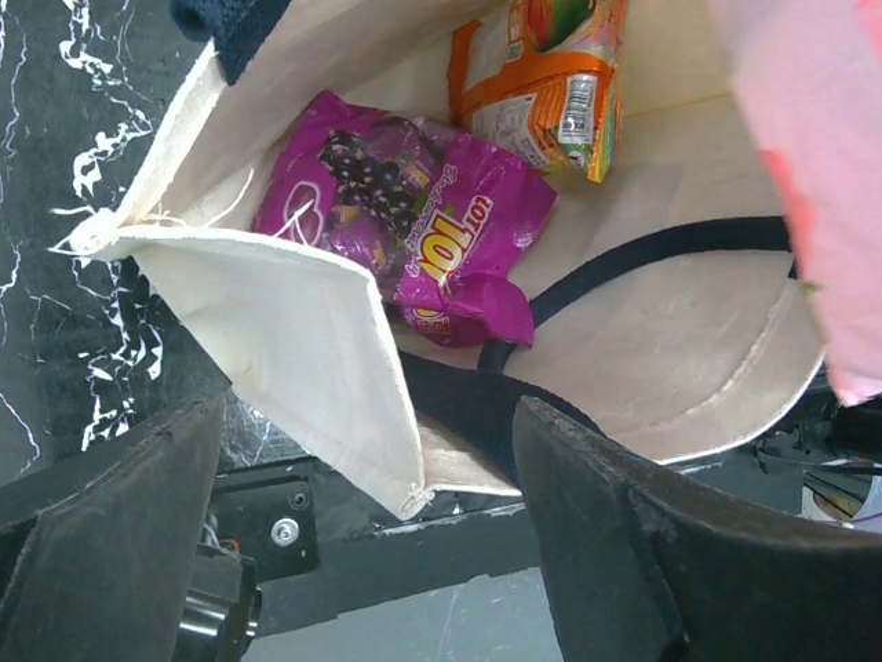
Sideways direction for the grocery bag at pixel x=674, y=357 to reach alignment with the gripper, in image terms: left.
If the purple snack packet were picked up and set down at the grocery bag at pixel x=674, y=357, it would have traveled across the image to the right.
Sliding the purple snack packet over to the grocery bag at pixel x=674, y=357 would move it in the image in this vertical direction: down.
